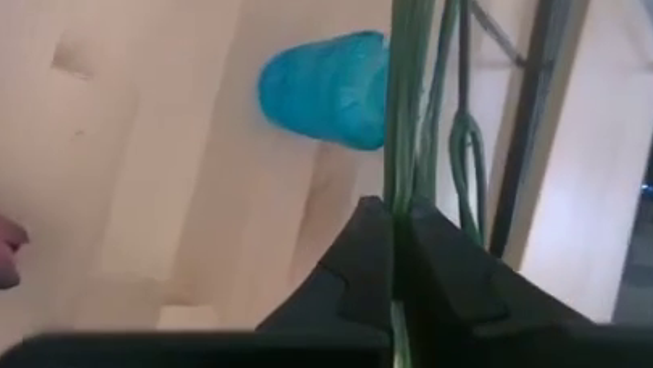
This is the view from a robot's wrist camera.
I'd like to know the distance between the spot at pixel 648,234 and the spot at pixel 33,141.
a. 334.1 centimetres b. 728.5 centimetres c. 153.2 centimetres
a.
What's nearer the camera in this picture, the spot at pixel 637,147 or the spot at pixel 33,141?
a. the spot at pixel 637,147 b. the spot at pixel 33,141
b.
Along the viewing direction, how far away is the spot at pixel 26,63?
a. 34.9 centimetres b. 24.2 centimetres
b.
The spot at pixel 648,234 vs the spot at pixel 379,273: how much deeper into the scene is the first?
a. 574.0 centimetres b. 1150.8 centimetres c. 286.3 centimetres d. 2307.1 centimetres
c.
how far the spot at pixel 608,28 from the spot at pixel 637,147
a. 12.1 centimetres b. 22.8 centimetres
a.
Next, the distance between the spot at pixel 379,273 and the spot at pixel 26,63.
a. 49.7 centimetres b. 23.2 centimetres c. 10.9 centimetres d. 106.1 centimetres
b.
